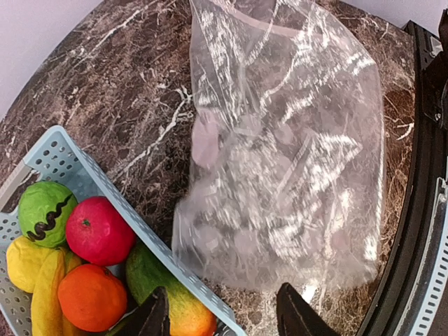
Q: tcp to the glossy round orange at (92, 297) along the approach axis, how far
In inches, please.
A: Looks like 2.1 inches.
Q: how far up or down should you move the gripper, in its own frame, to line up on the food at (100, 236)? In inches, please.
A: It's 2.0 inches down in the gripper's frame.
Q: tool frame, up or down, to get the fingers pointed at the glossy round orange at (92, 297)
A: Move the gripper down.
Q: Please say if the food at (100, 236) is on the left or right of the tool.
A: Hmm, left.
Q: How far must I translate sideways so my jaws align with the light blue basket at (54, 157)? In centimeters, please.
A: Something like 20.1 centimeters left.
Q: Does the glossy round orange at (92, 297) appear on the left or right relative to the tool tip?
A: It's left for the glossy round orange at (92, 297).
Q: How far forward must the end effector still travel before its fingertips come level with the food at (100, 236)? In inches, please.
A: Around 3.7 inches forward.
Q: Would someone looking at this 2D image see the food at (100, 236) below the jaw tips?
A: No.
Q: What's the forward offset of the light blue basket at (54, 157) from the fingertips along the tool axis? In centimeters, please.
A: 16.6 centimeters forward.
